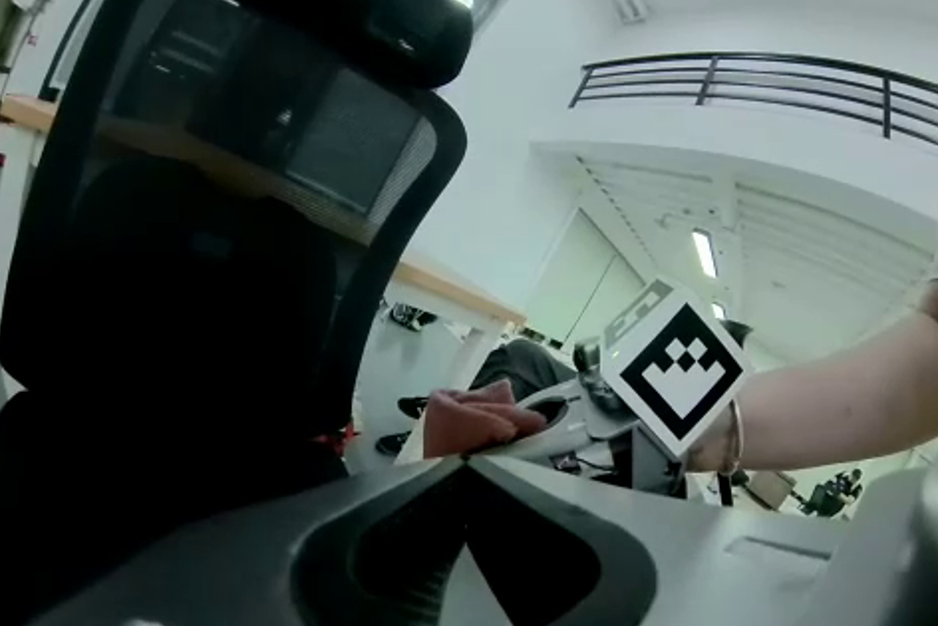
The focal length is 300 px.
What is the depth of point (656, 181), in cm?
280.8
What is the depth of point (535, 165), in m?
3.223
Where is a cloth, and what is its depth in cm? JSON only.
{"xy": [471, 418], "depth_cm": 19.4}
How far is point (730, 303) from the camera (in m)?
4.249
